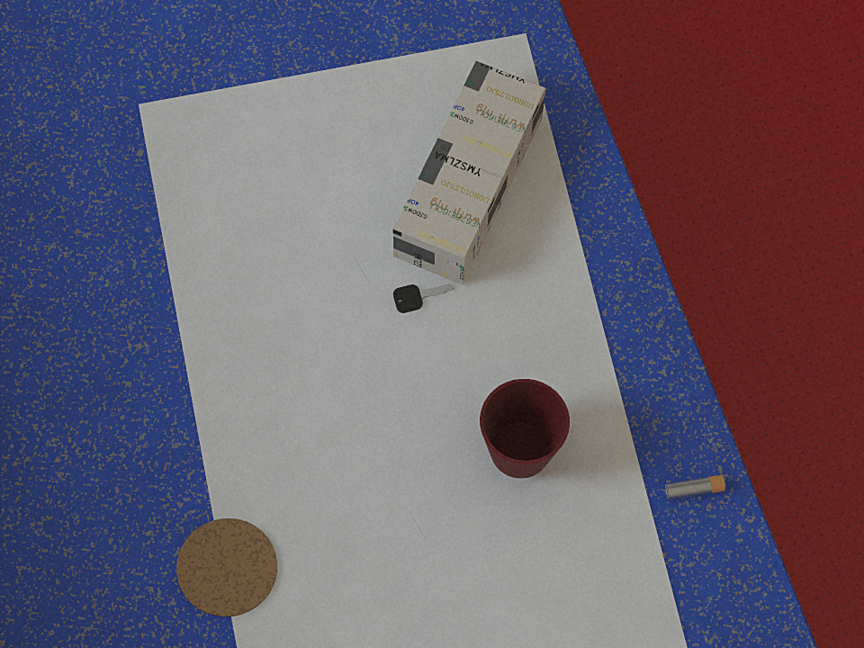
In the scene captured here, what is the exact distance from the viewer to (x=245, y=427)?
5.906 ft

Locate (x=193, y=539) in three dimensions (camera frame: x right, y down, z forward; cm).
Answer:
(-20.4, 18.4, 175.8)

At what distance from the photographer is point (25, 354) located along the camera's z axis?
1825 mm

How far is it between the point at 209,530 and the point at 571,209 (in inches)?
17.35

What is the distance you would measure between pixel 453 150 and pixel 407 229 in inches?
3.41

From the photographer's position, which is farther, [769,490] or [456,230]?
[769,490]

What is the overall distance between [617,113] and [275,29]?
2.847 ft

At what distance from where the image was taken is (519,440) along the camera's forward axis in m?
1.794

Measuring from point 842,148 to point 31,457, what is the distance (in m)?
1.323

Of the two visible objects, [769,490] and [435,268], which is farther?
[769,490]

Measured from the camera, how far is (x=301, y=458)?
179.0 centimetres

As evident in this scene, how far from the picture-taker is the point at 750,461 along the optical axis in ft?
8.353

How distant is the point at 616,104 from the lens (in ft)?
8.949

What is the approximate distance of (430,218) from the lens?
1.808 meters

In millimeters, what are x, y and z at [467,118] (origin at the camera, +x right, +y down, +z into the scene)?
(32, -184, 1845)

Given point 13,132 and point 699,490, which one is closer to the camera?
point 699,490

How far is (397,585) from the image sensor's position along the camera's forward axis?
1749mm

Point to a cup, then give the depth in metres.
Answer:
(524, 426), 1.799 metres

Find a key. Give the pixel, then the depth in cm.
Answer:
(416,296), 184.4 cm
